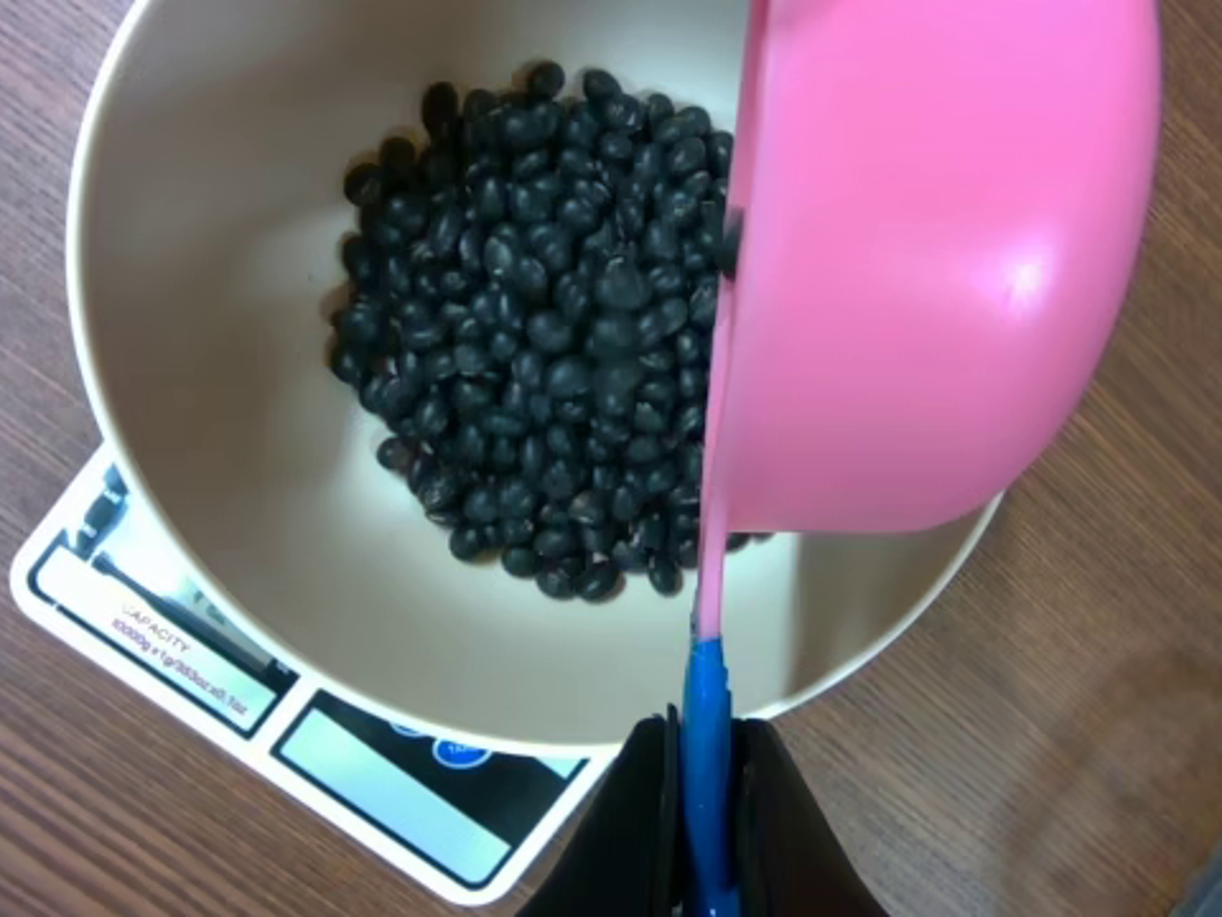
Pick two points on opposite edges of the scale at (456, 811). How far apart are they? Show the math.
Real size ≈ 15.1 cm
Opposite edges: (36, 527), (545, 843)
Size in the image = sqrt((545 - 36)^2 + (843 - 527)^2) = 599 px
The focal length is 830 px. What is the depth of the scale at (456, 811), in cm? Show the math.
Distance from the camera = focal length * real size / size in the image = 830 * 15.1 / 599 = 20.9 cm
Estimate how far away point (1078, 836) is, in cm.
26.9
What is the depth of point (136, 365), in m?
0.135
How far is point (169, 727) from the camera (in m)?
0.222
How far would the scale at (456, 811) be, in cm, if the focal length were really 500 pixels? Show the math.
Distance from the camera = focal length * real size / size in the image = 500 * 15.1 / 599 = 12.6 cm
